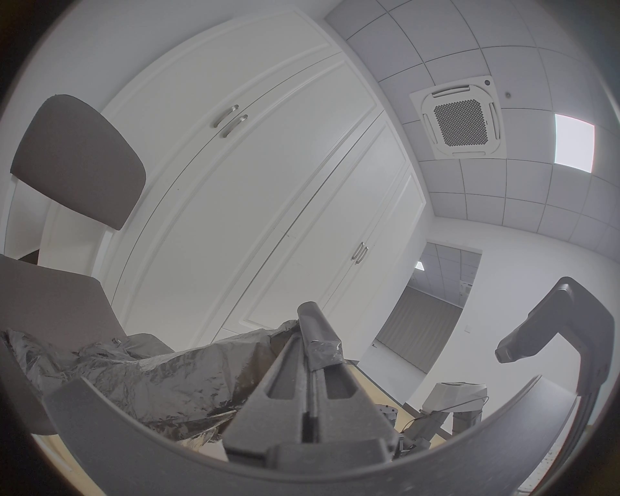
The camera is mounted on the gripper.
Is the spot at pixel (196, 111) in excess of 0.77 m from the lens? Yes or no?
no
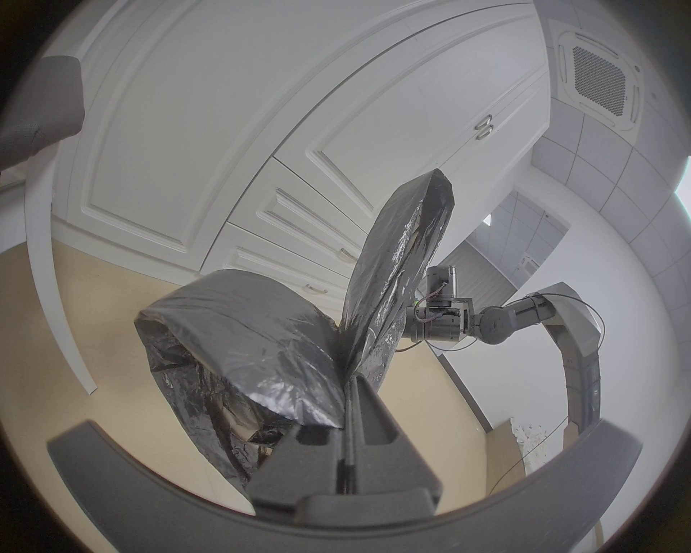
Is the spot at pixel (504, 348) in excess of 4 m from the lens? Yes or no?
no
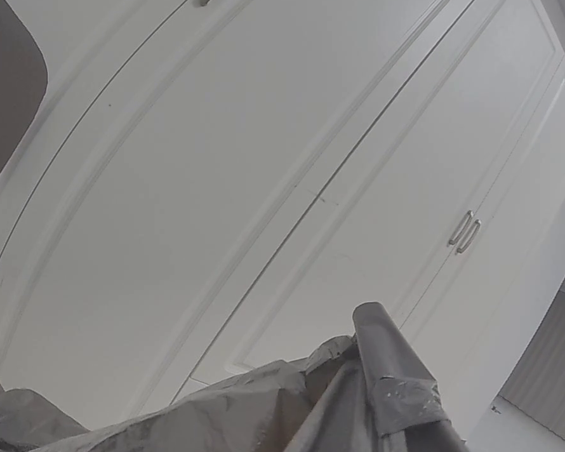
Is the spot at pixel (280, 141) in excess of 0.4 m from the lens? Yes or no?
yes
